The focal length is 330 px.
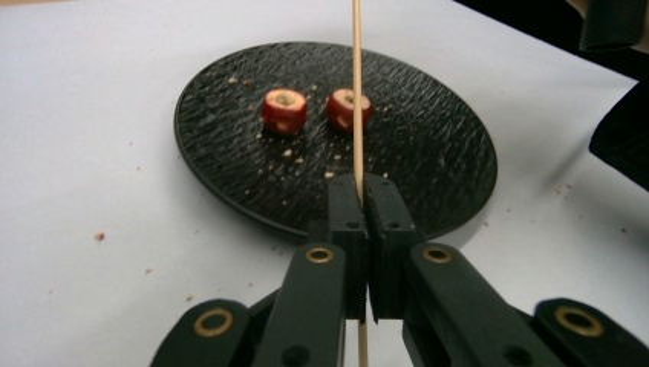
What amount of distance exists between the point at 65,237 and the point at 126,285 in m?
0.042

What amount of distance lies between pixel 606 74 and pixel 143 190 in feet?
1.711

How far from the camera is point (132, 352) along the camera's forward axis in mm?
128

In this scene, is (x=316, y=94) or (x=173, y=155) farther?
(x=316, y=94)

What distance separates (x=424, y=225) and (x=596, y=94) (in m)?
0.336

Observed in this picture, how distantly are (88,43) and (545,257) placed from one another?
1.231ft

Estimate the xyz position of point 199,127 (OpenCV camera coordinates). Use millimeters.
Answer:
(-73, -33, 195)

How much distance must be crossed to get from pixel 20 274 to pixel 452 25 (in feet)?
1.641

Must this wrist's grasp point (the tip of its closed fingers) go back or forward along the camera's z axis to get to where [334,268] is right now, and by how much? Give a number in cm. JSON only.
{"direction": "back", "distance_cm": 4.6}

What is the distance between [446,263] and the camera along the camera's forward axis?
0.067 metres

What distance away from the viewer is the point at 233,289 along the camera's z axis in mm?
151

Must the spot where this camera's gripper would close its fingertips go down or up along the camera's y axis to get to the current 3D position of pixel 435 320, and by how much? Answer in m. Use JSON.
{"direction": "down", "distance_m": 0.018}

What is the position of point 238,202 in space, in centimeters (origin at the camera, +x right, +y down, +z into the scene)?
(-4.0, 0.9, 15.7)

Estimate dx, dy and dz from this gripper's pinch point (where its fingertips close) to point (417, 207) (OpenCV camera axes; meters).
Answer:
(0.041, 0.007, 0.071)

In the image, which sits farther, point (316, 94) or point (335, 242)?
point (316, 94)

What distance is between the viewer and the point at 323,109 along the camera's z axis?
0.805 ft

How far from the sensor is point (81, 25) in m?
0.296

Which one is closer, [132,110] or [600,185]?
[132,110]

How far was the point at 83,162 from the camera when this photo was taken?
18.9 centimetres

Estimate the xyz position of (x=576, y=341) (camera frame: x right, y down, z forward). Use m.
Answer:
(0.039, 0.025, 0.051)

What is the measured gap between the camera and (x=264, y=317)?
0.216 feet

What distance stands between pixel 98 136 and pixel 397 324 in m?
0.204

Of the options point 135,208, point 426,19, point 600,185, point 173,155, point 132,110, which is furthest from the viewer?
point 426,19

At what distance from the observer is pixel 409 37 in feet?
1.291

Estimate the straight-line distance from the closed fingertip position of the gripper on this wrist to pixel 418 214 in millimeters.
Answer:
76

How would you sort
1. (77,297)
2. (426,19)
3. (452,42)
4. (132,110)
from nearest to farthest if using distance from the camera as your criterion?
1. (77,297)
2. (132,110)
3. (452,42)
4. (426,19)

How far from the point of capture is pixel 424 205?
0.184m
